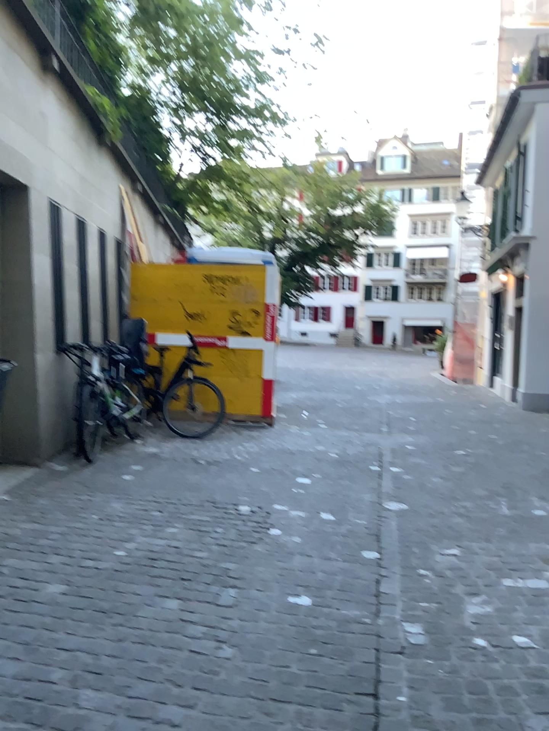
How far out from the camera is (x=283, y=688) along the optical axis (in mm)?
2188

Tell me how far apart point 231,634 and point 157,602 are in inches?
16.5

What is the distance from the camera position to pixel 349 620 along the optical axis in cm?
271

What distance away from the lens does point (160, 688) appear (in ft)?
6.98

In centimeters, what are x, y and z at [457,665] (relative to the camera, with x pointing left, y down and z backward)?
(-71, 119, -235)

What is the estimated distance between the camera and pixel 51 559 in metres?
3.17

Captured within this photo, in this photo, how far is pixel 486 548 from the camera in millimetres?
3600

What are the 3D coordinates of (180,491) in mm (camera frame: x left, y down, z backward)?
(698, 1003, -4559)

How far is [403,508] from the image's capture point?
437 cm

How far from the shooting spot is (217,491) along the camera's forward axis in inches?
181

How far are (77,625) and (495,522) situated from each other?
275 cm

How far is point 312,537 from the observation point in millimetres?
3744

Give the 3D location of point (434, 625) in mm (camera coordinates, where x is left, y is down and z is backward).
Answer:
(-710, 1180, -2678)

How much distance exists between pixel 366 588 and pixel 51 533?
6.03ft

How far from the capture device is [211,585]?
296 centimetres
